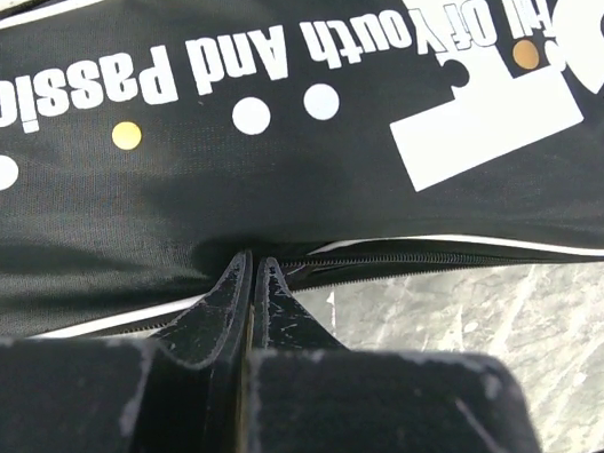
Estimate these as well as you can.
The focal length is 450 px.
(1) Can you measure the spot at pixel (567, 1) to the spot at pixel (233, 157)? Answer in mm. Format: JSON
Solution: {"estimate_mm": 161}
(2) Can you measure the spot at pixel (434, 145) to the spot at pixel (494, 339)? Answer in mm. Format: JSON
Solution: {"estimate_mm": 157}
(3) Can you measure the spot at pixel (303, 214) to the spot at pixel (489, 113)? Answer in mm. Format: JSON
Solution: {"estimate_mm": 87}
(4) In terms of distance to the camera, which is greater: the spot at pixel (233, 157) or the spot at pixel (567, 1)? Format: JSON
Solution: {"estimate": "spot at pixel (567, 1)"}
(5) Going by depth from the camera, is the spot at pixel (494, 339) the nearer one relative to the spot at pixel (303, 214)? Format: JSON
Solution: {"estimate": false}
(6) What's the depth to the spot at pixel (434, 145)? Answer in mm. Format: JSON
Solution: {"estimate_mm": 175}
